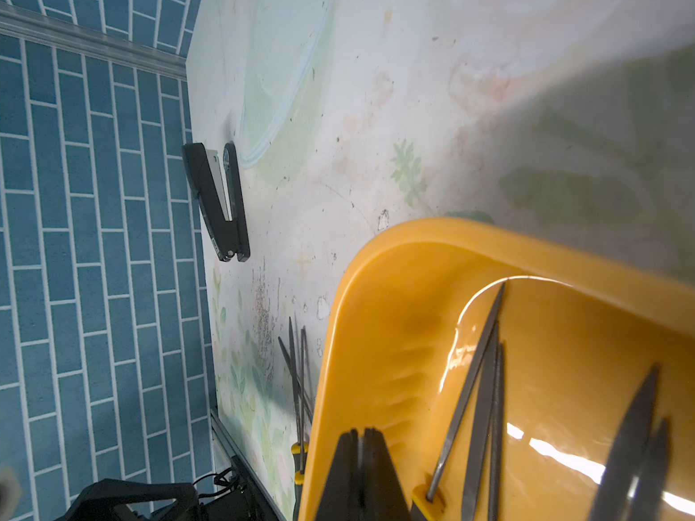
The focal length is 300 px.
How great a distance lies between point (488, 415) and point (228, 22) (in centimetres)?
49.2

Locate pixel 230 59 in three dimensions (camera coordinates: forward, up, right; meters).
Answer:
(0.406, 0.246, -0.154)

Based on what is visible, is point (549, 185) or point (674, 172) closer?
point (674, 172)

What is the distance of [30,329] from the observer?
1.732 feet

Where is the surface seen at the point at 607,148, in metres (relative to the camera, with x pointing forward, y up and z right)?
(0.099, 0.034, 0.086)

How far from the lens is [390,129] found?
178 mm

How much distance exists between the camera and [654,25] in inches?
3.53

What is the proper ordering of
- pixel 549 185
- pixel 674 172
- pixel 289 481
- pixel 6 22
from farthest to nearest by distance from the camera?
pixel 6 22
pixel 289 481
pixel 549 185
pixel 674 172

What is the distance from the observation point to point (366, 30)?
191mm

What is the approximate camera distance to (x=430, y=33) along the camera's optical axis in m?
0.15

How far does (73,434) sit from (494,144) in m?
0.79

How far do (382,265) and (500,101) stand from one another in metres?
0.09

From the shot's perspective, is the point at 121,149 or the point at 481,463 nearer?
the point at 481,463

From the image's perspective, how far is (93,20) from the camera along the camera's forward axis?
0.58 m

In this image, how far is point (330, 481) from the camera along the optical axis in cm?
7.0

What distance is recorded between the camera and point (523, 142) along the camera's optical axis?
120mm

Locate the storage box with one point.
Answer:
[386,319]

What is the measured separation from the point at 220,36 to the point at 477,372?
20.19 inches
